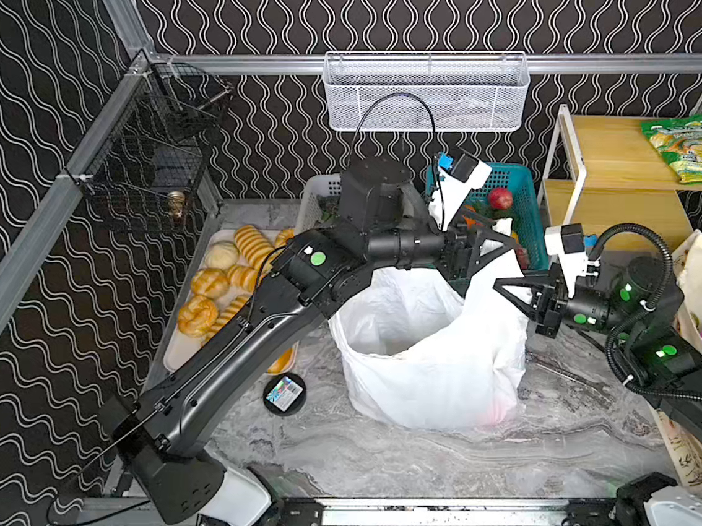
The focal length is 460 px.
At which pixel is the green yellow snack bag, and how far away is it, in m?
(696, 154), 0.801 m
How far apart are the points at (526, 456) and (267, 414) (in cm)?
48.7
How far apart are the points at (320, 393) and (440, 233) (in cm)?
51.9
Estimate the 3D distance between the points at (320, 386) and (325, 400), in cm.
3.0
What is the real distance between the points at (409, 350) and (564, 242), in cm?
27.4
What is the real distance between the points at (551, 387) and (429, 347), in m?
0.365
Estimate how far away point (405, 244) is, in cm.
52.6
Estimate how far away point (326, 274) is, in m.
0.454
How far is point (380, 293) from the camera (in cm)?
81.2
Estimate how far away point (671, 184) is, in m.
0.807
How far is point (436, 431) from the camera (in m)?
0.864
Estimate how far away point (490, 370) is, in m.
0.740
